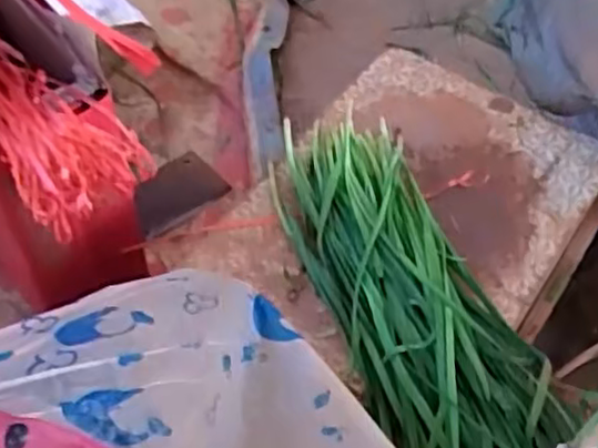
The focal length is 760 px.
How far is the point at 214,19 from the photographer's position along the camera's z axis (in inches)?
54.45

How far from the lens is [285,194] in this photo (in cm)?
82.0

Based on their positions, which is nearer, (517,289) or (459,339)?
(459,339)

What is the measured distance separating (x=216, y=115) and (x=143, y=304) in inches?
30.06

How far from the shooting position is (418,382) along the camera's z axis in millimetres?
625

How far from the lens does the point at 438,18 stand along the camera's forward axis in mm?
1435

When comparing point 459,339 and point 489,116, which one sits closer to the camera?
point 459,339

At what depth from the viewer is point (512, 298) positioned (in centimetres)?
72.3

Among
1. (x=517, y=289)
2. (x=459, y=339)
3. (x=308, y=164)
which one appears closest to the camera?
(x=459, y=339)

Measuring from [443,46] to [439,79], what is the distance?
1.665ft

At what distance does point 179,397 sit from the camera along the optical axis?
45.9 cm

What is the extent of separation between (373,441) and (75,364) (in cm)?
19.4

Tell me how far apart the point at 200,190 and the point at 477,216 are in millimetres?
523

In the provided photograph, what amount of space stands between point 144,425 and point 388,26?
3.364 feet

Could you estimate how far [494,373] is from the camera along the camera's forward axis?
63.7 centimetres

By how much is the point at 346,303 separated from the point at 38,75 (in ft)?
1.12

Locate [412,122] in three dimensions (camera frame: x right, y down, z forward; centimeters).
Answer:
(13.5, -11.5, 88.8)

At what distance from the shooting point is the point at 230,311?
21.74 inches

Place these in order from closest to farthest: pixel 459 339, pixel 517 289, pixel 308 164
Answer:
pixel 459 339, pixel 517 289, pixel 308 164

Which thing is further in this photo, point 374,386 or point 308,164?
point 308,164

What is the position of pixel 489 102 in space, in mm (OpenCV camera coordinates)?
(226, -140, 884)

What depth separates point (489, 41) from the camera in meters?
1.37

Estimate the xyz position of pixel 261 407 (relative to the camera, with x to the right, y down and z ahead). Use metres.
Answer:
(-0.025, 0.130, 0.532)
